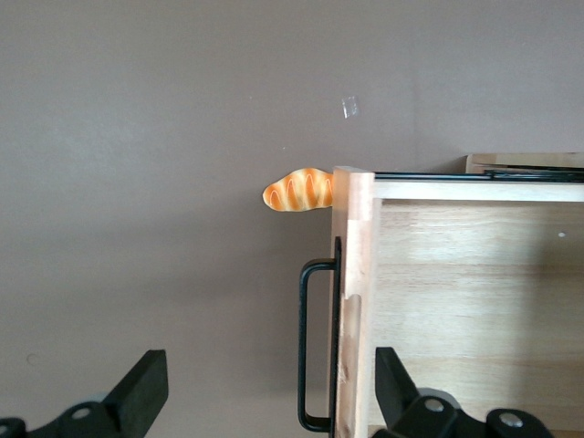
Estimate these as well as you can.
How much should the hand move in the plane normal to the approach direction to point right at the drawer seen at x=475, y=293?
19.9 cm right; 5.1 cm down
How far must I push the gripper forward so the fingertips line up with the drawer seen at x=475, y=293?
19.1 cm
